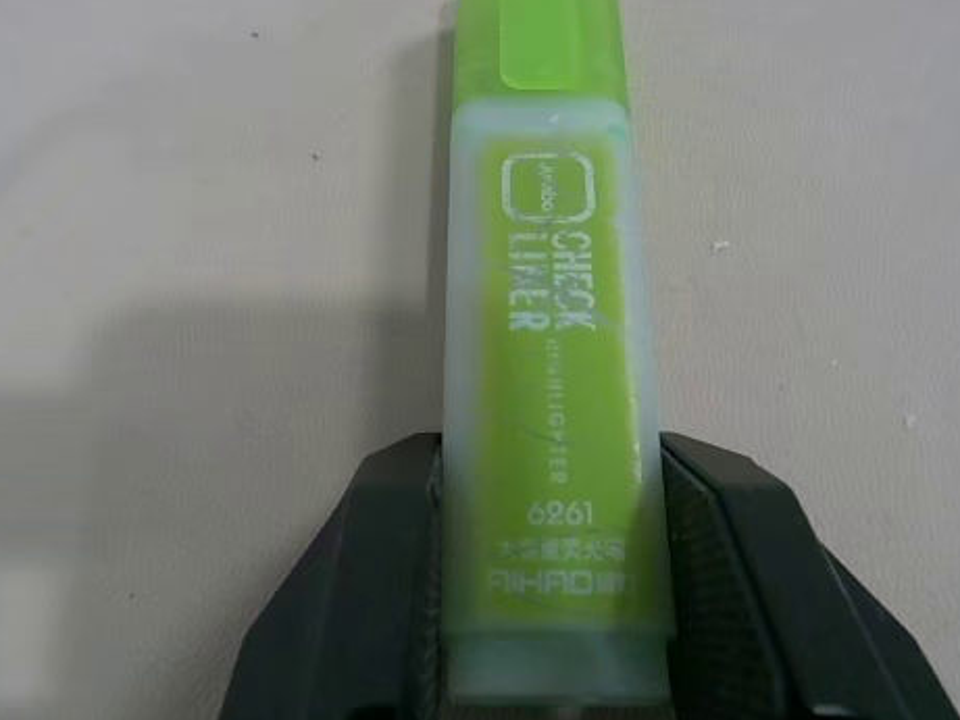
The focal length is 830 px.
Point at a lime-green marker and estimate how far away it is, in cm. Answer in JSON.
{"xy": [559, 594], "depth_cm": 8.2}
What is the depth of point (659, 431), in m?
0.092
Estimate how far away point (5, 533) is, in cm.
10.1
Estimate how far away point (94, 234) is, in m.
0.119
